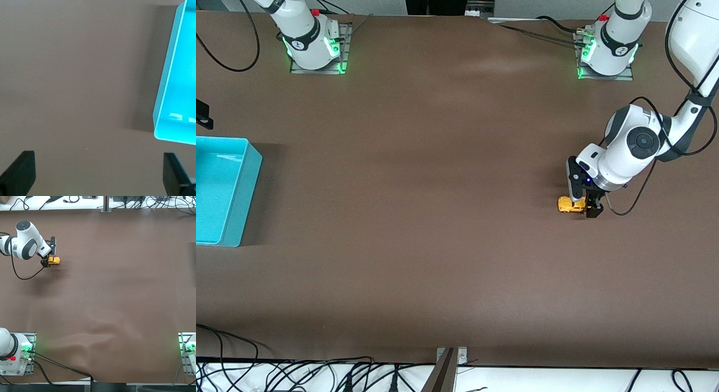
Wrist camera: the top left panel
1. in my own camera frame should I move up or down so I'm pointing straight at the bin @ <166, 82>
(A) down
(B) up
B
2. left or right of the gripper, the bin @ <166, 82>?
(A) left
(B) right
B
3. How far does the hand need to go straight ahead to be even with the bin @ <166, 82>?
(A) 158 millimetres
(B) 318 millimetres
B
